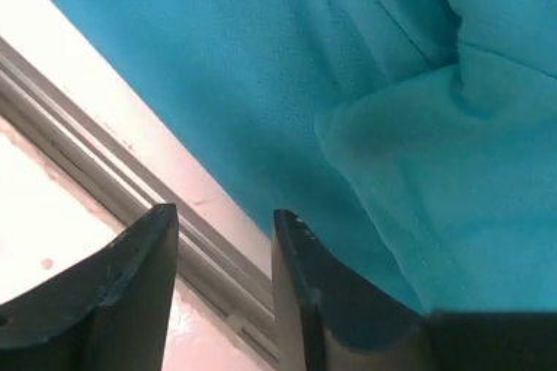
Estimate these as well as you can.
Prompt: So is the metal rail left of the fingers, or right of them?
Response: Left

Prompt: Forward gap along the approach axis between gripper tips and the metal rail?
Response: Roughly 9.3 centimeters

